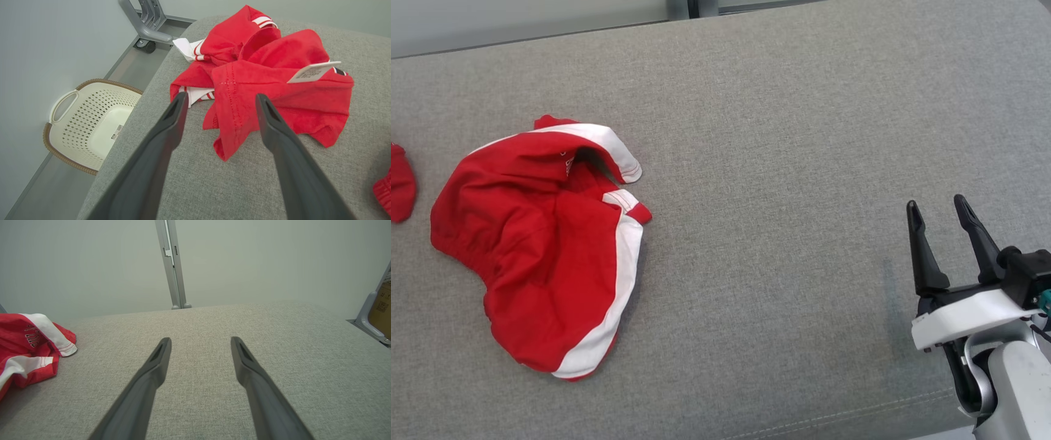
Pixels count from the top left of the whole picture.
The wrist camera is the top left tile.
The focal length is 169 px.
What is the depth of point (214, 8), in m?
0.621
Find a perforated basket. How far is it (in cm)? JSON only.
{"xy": [96, 126], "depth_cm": 58.7}
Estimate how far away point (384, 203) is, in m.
0.125
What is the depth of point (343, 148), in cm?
16.5
